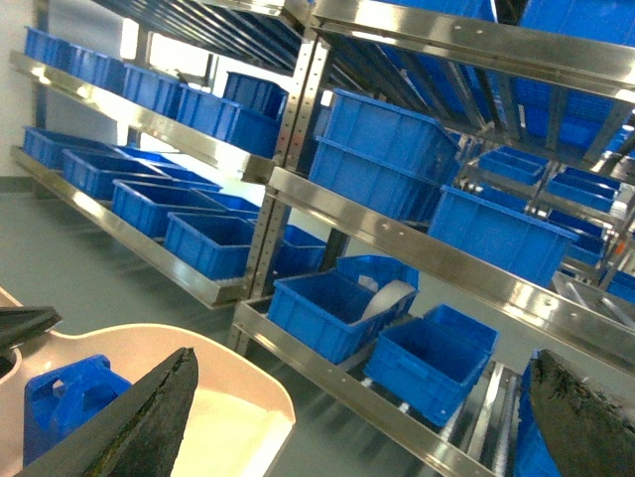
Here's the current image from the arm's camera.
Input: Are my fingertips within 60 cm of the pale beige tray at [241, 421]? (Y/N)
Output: Y.
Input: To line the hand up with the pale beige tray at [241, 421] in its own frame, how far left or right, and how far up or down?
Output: Left 7.9 cm, then down 21.2 cm.
